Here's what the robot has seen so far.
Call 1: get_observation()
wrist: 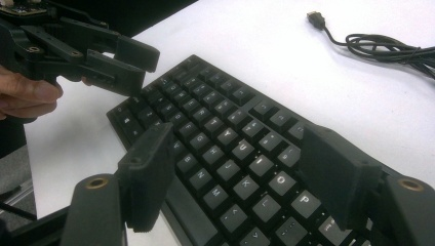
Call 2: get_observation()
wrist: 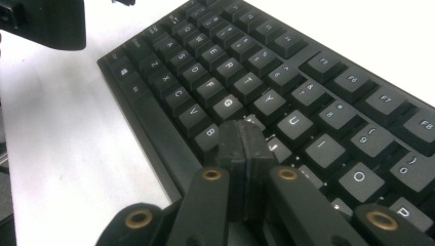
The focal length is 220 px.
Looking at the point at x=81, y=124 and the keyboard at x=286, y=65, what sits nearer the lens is the keyboard at x=286, y=65.
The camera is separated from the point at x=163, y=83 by 5.9 in.
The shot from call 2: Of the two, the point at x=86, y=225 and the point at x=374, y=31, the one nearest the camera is the point at x=86, y=225.
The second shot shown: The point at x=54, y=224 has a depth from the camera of 5.4 in.
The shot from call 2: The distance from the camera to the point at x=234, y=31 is 6.3 in.
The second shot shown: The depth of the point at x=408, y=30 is 6.1 in.
